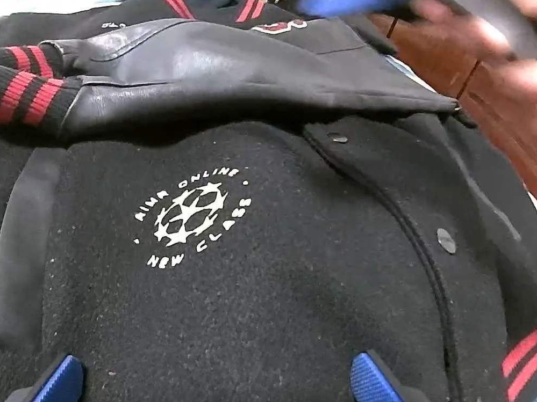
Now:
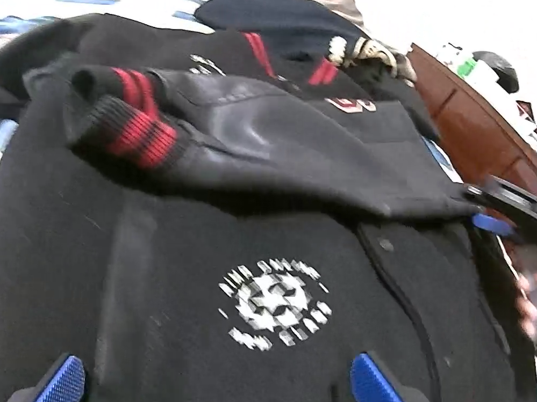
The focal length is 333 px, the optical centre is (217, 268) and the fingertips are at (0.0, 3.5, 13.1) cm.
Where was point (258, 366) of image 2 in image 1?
[176, 287]
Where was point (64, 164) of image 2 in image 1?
out of view
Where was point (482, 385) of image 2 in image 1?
[495, 271]
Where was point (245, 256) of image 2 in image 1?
[164, 180]
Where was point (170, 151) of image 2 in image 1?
[59, 99]
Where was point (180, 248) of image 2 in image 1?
[86, 188]
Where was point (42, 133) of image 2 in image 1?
out of view
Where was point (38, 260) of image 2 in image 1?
out of view
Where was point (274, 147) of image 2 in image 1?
[181, 68]
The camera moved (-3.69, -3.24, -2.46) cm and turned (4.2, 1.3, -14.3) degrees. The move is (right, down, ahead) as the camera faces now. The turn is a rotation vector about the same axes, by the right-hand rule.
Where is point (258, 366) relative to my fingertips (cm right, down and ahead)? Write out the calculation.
Same point in image 1: (176, 287)
Lens distortion: small
With the camera's turn undone = (176, 287) rotated by (-4.2, -1.3, 14.3) degrees = (162, 300)
Disparity in x = 162 - 258 = -96 px
Pixels from centre = 162 - 217 = -55 px
Depth = (focal length * move right - pixels from centre * move ahead) / disparity = (333 * (-3.69) - (-55) * (-2.46)) / (-96) = (-1228.77 - 135.3) / (-96) = -1364.07 / (-96) = 14.2 cm
Right of the camera ≈ 1.8 cm
Down from the camera ≈ 4.4 cm
From the fingertips = (right, down, depth) - fingertips = (1.8, 4.4, 14.2) - (0.0, 3.5, 13.1) = (1.8, 0.9, 1.1) cm
Between the fingers? maybe
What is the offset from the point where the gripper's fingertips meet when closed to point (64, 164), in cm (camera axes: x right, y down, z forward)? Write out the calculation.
Same point in image 1: out of view, so can't triangulate
Depth by eye ≈ 15.7 cm
Right of the camera ≈ -8.1 cm
Down from the camera ≈ -5.5 cm
From the fingertips = (right, down, depth) - fingertips = (-8.1, -5.5, 15.7) - (0.0, 3.5, 13.1) = (-8.1, -9.0, 2.6) cm
Between the fingers? no
